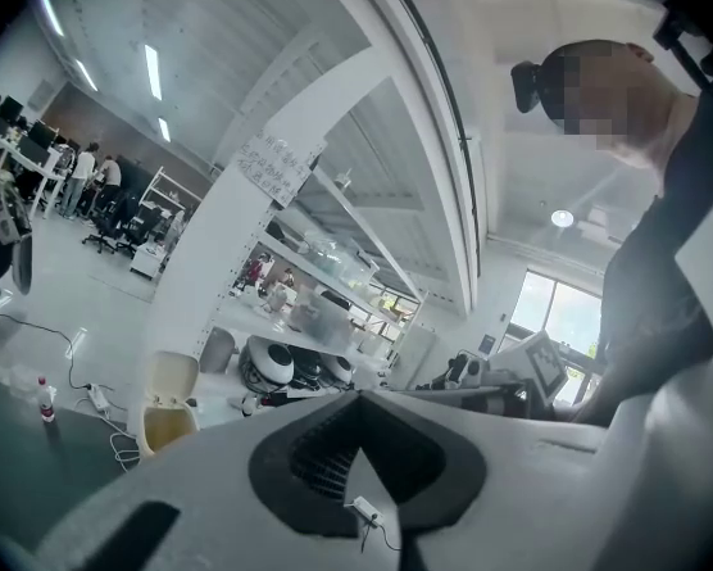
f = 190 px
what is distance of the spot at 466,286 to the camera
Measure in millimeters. 3453 millimeters.
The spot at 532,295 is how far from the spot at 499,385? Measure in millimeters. 5895 millimeters.
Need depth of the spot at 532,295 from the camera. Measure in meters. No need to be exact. 4.02 meters.
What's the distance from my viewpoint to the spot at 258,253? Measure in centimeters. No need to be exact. 430 centimeters.
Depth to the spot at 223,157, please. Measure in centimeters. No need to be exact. 321 centimeters.
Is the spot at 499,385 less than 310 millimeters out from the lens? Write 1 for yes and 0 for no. 1
